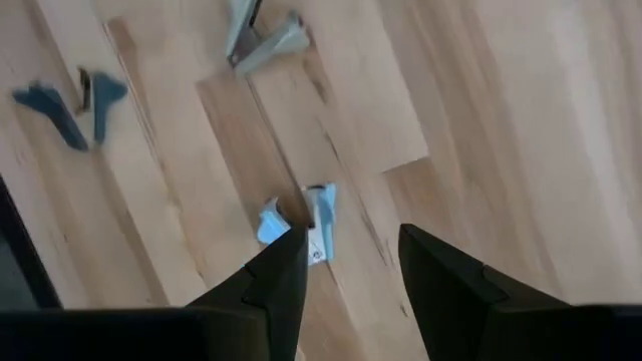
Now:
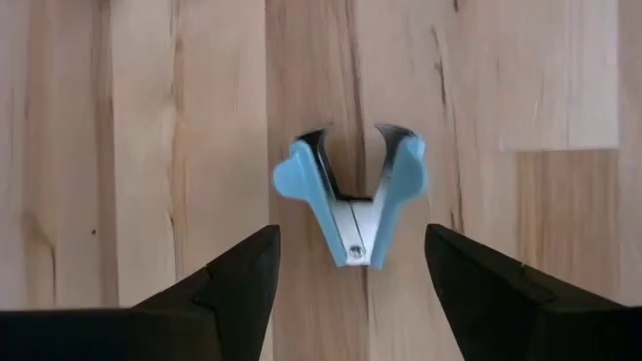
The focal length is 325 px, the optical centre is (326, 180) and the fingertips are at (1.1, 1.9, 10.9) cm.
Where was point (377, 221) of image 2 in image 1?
[321, 235]
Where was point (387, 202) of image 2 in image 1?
[323, 224]
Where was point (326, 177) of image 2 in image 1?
[287, 224]
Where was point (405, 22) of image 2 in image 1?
[299, 116]
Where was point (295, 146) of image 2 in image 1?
[265, 218]
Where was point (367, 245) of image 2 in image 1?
[321, 249]
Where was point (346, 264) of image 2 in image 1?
[313, 263]
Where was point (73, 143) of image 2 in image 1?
[111, 249]
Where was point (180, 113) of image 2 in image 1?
[180, 209]
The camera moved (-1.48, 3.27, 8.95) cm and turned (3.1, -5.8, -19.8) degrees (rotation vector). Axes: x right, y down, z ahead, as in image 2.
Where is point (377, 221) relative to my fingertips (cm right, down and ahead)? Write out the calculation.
Same point in image 1: (321, 235)
Lens distortion: small
Corrected for the turn = (321, 235) rotated by (-3.1, 5.8, 19.8) degrees = (332, 254)
Shift in x = 332 - 377 = -45 px
Pixels from centre = 332 - 326 = 6 px
Depth = (focal length × move right - pixels from centre × move ahead) / shift = (325 × (-1.48) - 6 × 8.95) / (-45) = (-481 - 53.7) / (-45) = -534.7 / (-45) = 11.9 cm
Right of the camera = (x - centre x) × depth / focal length = (377 - 326) × 11.9 / 325 = 1.9 cm
Down from the camera = (y - centre y) × depth / focal length = (221 - 180) × 11.9 / 325 = 1.5 cm
From the fingertips = (right, down, depth) - fingertips = (1.9, 1.5, 11.9) - (1.1, 1.9, 10.9) = (0.8, -0.4, 1.0) cm
Between the fingers? maybe
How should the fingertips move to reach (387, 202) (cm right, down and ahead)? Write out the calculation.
Same point in image 1: (323, 224)
Lens distortion: small
Corrected for the turn = (323, 224) rotated by (-3.1, 5.8, 19.8) degrees = (337, 244)
Shift in x = 337 - 387 = -50 px
Pixels from centre = 337 - 326 = 11 px
Depth = (focal length × move right - pixels from centre × move ahead) / shift = (325 × (-1.48) - 11 × 8.95) / (-50) = (-481 - 98.45) / (-50) = -579.45 / (-50) = 11.6 cm
Right of the camera = (x - centre x) × depth / focal length = (387 - 326) × 11.6 / 325 = 2.2 cm
Down from the camera = (y - centre y) × depth / focal length = (202 - 180) × 11.6 / 325 = 0.8 cm
From the fingertips = (right, down, depth) - fingertips = (2.2, 0.8, 11.6) - (1.1, 1.9, 10.9) = (1.1, -1.1, 0.7) cm
Between the fingers? maybe
